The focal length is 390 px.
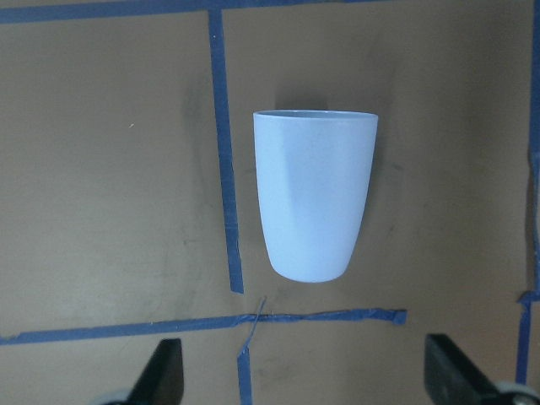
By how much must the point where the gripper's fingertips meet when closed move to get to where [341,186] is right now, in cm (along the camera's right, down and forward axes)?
(2.9, -6.8, 7.2)

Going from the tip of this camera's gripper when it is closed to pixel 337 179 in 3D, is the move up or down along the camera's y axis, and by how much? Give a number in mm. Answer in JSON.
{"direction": "up", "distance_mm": 72}

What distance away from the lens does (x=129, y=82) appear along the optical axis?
278 mm

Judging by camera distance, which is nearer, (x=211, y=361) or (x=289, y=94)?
(x=289, y=94)

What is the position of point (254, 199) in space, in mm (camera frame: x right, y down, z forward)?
(-13, -3, 298)

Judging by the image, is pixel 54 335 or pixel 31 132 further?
pixel 54 335

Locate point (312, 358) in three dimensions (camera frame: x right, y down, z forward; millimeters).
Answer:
(34, 127, 323)

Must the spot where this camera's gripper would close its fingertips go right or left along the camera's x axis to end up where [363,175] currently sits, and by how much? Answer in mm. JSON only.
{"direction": "right", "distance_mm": 44}

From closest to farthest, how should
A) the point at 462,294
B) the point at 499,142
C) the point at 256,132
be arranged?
the point at 256,132
the point at 499,142
the point at 462,294

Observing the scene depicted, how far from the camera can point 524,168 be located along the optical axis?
304 millimetres

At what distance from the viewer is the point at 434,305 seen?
32.0 cm

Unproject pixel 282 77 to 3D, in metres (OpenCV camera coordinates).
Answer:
(0.008, -0.092, 0.283)

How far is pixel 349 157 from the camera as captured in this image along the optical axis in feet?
0.746

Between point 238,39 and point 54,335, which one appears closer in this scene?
point 238,39

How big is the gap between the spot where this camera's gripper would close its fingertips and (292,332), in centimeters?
16.5

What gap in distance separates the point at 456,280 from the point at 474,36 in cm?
18.7

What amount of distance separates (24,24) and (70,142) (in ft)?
0.277

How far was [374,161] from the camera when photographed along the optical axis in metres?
0.297

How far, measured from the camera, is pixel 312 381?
326 millimetres

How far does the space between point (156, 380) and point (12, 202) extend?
240 millimetres

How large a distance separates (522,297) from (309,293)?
178 mm

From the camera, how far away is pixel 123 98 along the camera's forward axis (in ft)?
0.919

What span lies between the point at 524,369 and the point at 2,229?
0.439 meters

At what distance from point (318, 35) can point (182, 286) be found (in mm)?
213

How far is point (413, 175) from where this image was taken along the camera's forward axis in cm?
30.0

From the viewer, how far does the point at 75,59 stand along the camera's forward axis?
0.899 feet

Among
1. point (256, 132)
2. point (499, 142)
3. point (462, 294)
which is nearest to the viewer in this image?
point (256, 132)
